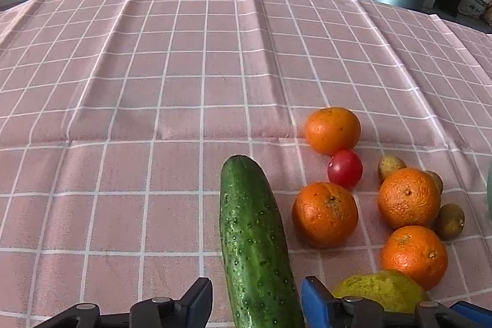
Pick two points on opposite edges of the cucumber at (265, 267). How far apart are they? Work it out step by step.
True size: about 3.5 cm
Endpoints: (226, 277), (289, 262)
Size in pixels = sqrt((289 - 226)^2 + (277 - 262)^2) = 65 px
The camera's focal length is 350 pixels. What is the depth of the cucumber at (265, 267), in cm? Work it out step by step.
Distance = focal length * true size / size in pixels = 350 * 3.5 / 65 = 18.8 cm
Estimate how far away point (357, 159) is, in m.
0.247
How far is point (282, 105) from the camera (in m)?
0.299
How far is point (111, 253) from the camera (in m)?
0.210
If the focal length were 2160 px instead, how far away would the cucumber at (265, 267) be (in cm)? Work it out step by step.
Distance = focal length * true size / size in pixels = 2160 * 3.5 / 65 = 116.3 cm
